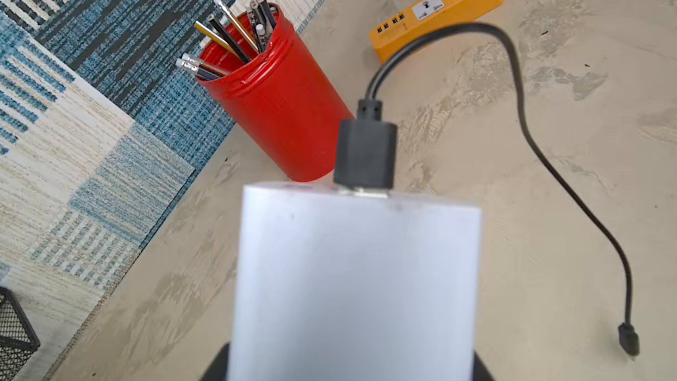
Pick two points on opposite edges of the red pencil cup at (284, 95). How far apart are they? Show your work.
Actual span ≈ 9.4 cm
Edge pixels: (242, 126), (321, 70)
Span in the image = √((321 - 242)² + (126 - 70)²) = 97 px
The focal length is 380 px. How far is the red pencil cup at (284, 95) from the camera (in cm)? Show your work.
Distance from the camera = focal length · actual span / span in the image = 380 · 9.4 / 97 = 36.8 cm
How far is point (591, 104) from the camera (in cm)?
31.2
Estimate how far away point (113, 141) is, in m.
0.505
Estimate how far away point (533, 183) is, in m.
0.298
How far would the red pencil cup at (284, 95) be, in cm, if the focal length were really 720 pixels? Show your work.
Distance from the camera = focal length · actual span / span in the image = 720 · 9.4 / 97 = 69.8 cm
